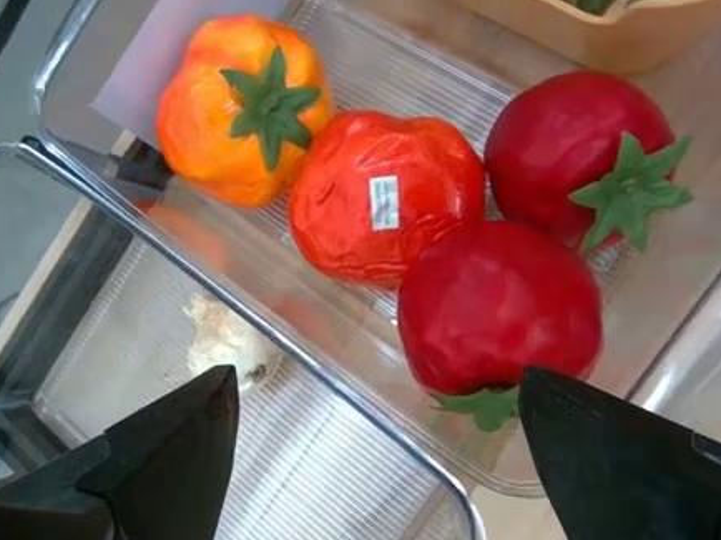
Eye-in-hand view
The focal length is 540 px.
Q1. The gripper must shift which way to line up with the orange pepper located at [245, 108], left or right?
A1. left

Q2. The gripper must shift which way to line up with the red tomato located at [387, 188], left or right?
A2. right

Q3. How far ahead, along the approach direction, is the orange pepper located at [245, 108] from the gripper fingers? Round it.
A3. approximately 13 cm

Q4. Ignoring left-right and up-down, how far ahead of the fingers along the approach axis is the red tomato located at [387, 188]? Round it.
A4. approximately 11 cm

